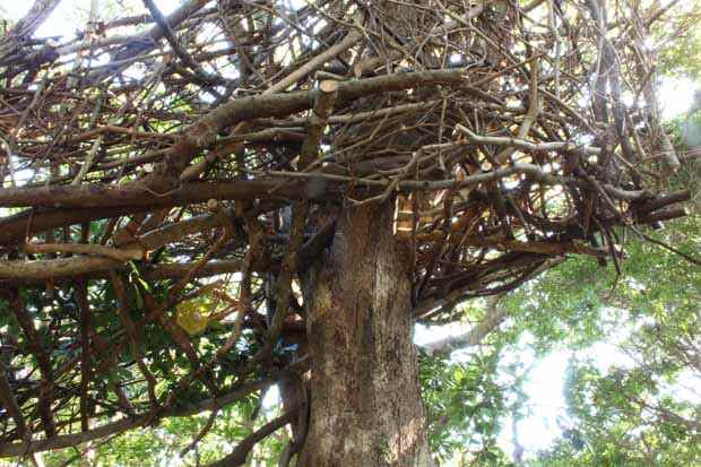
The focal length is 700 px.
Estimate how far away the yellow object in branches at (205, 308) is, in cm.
247.1
